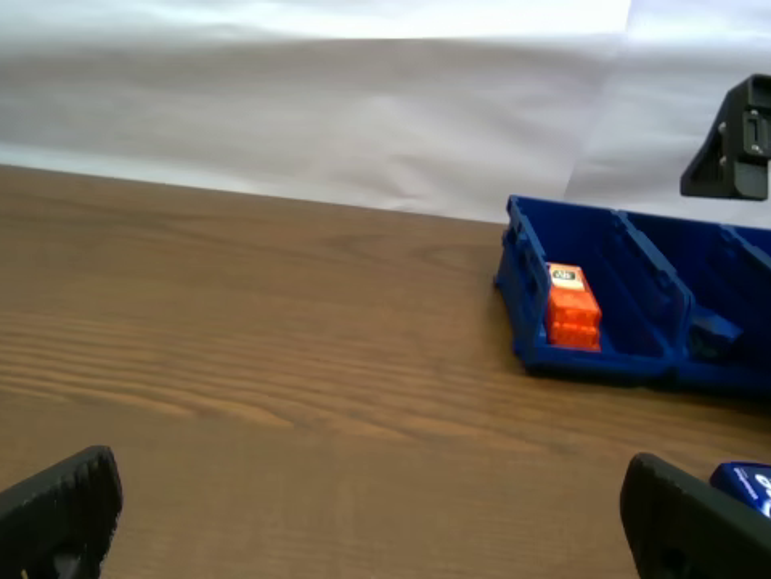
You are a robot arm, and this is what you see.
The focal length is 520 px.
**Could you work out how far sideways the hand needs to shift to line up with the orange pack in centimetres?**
Estimate: 14.3 centimeters right.

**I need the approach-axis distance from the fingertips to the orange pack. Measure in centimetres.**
That'd be 28.6 centimeters.

